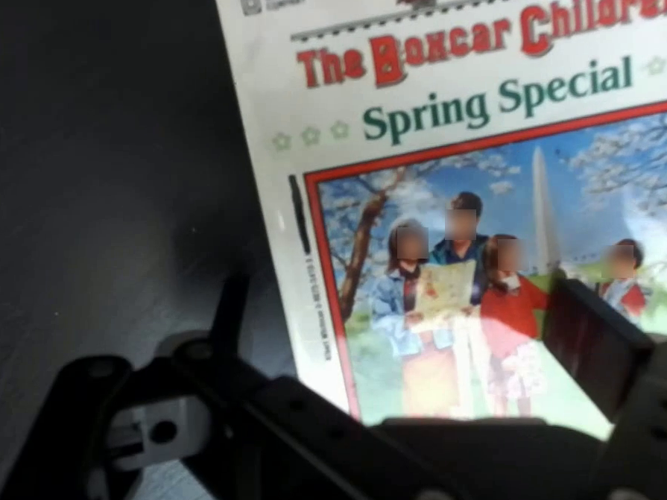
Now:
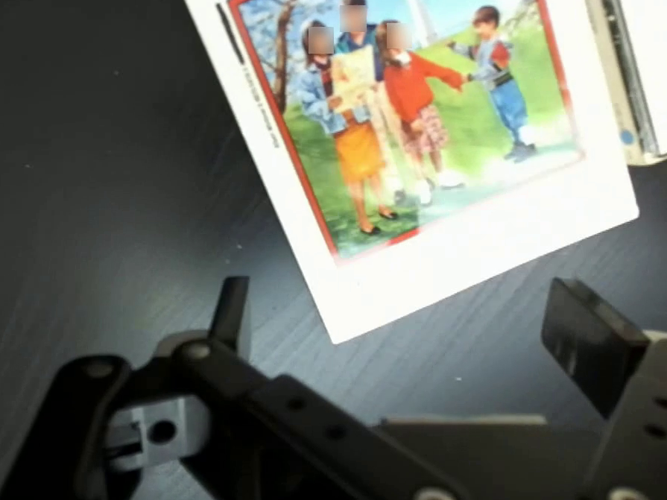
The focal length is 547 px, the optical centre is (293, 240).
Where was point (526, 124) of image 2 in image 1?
hidden
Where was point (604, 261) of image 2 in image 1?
out of view
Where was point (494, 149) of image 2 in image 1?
hidden
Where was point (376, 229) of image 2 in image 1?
hidden
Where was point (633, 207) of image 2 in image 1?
out of view
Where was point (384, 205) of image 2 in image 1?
hidden
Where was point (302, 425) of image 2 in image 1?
on the gripper
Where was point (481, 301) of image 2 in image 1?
out of view
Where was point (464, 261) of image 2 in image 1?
out of view
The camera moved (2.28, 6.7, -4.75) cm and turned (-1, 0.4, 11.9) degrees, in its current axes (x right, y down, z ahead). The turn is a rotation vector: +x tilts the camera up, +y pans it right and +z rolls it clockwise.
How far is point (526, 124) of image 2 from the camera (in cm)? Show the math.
Match in image 1: hidden, so can't triangulate
Depth ≈ 22.4 cm
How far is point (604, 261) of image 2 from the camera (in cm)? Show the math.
Match in image 1: out of view, so can't triangulate
Depth ≈ 24.2 cm
